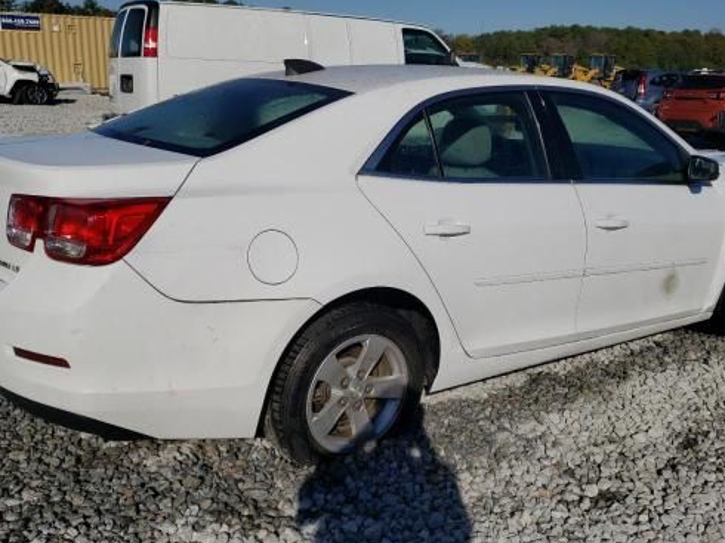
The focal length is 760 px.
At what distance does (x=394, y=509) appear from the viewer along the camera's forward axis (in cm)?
280

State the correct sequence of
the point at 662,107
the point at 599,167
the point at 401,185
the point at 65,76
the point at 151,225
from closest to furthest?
the point at 151,225, the point at 401,185, the point at 599,167, the point at 662,107, the point at 65,76

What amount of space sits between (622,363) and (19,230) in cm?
316

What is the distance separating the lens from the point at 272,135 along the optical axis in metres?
2.78

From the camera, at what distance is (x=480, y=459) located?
3158 mm

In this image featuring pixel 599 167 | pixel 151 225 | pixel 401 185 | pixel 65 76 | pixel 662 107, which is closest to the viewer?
pixel 151 225

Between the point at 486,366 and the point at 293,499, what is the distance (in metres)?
1.03

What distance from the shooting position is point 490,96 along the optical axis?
133 inches

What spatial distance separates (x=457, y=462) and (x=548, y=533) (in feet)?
1.71

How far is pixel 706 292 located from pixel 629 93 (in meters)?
17.4

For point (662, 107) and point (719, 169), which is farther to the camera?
point (662, 107)

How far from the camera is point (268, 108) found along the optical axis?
3064mm

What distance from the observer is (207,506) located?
2750mm

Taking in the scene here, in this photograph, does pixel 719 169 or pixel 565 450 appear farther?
pixel 719 169

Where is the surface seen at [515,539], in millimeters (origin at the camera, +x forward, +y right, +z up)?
(2662, 539, -942)

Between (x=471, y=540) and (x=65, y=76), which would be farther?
(x=65, y=76)

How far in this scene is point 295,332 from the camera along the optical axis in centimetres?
265

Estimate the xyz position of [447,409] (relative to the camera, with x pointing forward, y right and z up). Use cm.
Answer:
(357, 40, -65)

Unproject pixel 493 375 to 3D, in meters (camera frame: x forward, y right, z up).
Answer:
(3.40, 0.59, -0.47)

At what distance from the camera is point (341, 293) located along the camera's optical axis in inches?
106

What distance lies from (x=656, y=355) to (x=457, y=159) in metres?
2.00

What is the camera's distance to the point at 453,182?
3.09 metres

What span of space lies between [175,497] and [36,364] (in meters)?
0.72
